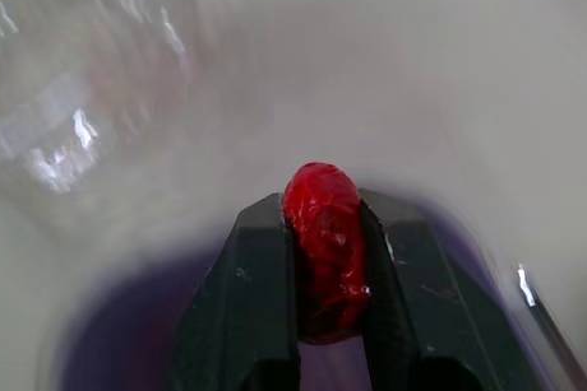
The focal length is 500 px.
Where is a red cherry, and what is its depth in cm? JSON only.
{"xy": [327, 241], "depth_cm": 7.5}
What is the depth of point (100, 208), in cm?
25.7
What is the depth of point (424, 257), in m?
0.067
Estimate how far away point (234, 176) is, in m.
0.259
